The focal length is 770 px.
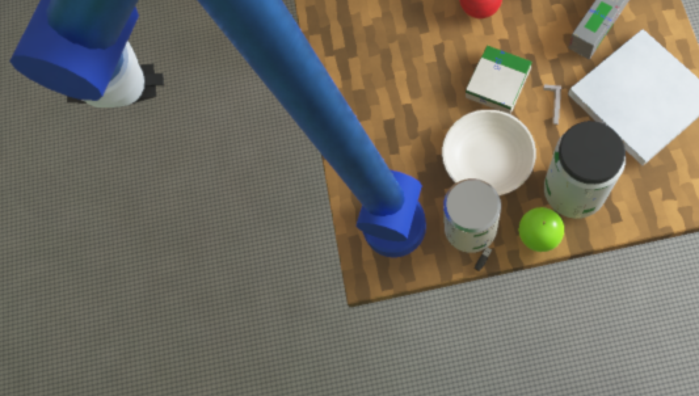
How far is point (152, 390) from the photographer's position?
1775 millimetres

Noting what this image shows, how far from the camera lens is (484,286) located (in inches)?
68.81

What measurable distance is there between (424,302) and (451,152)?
28.37 inches

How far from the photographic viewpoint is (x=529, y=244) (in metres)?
1.023

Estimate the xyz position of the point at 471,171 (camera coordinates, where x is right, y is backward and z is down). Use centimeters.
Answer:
(17.8, -110.1, -3.9)

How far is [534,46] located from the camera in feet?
3.792

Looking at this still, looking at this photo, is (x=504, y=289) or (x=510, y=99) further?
(x=504, y=289)

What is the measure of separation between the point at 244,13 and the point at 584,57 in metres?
0.726

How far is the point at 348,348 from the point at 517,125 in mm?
826

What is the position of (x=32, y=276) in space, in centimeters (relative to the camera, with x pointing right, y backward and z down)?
(-74.2, -189.9, 18.2)

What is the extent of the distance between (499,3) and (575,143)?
313mm

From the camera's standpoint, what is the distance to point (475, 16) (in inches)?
45.48

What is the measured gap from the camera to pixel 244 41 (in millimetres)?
595

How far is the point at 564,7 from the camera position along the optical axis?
46.10 inches

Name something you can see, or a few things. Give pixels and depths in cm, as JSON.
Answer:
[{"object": "box", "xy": [610, 3], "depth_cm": 111.5}]

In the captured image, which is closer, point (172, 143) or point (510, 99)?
point (510, 99)

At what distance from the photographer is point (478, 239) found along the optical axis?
0.999 meters
